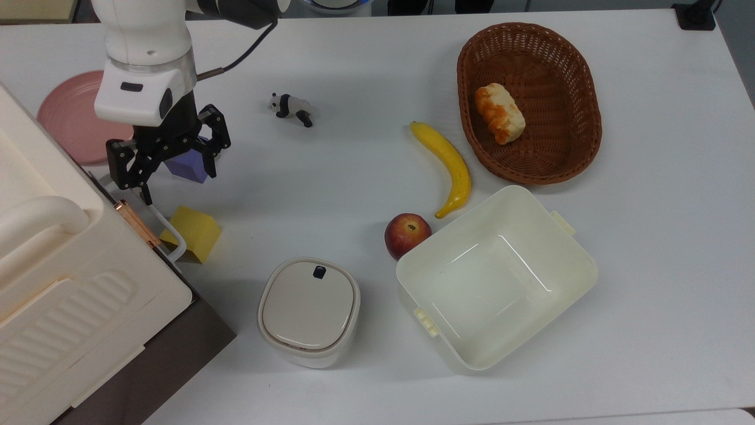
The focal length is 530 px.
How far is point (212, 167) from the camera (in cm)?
72.5
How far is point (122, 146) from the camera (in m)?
0.615
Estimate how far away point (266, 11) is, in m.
0.561
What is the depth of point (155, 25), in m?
0.504
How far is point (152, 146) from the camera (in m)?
0.634
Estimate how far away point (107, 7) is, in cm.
48.6
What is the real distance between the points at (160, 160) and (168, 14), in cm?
20.1
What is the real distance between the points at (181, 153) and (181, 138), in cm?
2.8
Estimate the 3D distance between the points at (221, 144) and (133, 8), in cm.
24.3
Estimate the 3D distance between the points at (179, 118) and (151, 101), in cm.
7.5
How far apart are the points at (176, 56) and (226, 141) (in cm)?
18.1
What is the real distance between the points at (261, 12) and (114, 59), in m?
0.157
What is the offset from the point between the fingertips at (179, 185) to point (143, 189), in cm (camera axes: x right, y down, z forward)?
-2.6, 0.8, -5.2
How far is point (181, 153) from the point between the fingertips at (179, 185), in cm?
6.5
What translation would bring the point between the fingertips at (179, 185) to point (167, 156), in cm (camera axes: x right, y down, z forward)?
0.8, -3.3, -6.1
